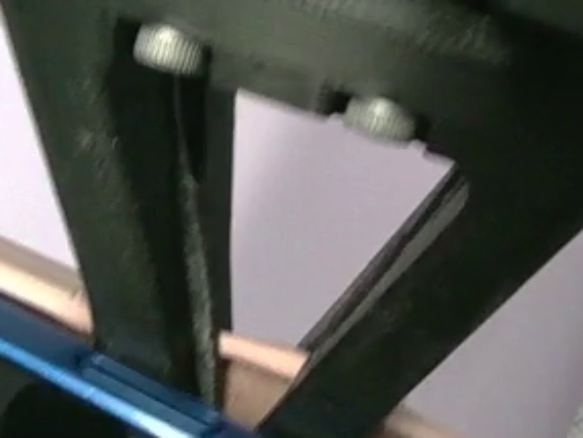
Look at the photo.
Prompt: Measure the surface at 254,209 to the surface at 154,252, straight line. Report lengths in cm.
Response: 36.4

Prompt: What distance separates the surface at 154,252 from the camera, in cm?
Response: 9.8

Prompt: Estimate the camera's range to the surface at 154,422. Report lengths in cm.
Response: 9.8

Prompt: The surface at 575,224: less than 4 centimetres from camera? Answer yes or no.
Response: No

